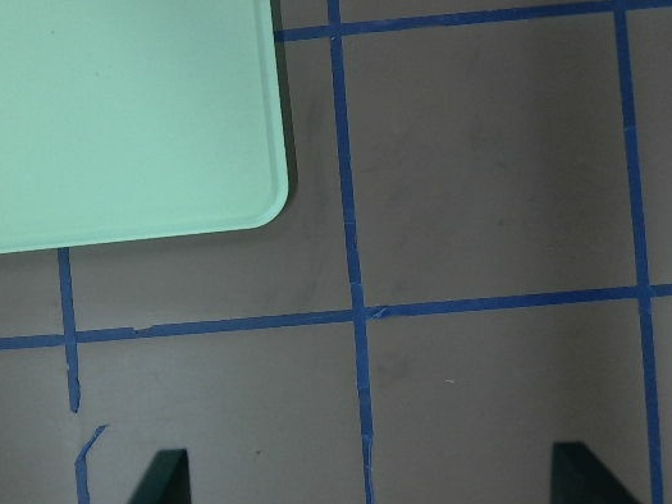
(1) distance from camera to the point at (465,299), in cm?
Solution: 49.8 cm
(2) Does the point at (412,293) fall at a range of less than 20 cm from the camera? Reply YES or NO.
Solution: NO
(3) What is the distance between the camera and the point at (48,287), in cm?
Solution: 49.2 cm
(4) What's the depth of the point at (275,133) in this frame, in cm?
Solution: 48.8 cm
